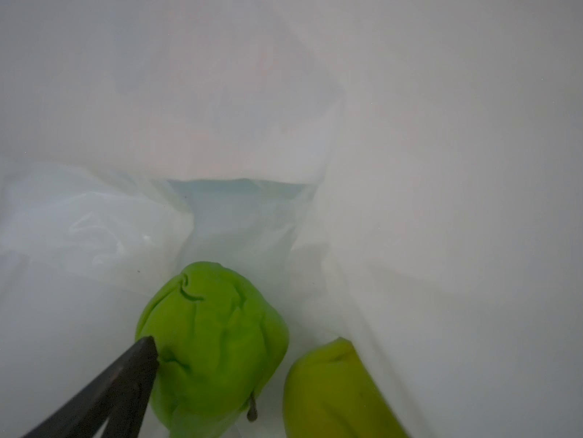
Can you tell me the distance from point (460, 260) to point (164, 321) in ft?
0.725

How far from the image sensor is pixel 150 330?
0.325 ft

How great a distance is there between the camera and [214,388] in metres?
0.092

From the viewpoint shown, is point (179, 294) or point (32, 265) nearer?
point (179, 294)

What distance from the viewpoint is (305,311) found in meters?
0.171

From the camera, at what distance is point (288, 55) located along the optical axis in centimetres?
24.7

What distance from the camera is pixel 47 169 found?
0.183 metres

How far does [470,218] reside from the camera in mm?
232

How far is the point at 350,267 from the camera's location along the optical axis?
19.2 centimetres

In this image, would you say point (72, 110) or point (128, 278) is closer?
point (128, 278)

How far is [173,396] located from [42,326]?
116 mm

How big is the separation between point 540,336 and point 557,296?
40 mm

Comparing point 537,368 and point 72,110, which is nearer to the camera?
point 537,368

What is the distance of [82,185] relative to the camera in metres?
0.182

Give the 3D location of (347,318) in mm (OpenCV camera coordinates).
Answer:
(38, 64, 174)

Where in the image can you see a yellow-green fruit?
(330, 391)

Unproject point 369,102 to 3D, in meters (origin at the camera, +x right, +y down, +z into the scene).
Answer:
(0.079, -0.111, 0.253)

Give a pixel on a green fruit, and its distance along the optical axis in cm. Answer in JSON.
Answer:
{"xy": [217, 342], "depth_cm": 9.7}

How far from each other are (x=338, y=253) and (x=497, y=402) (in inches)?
5.09
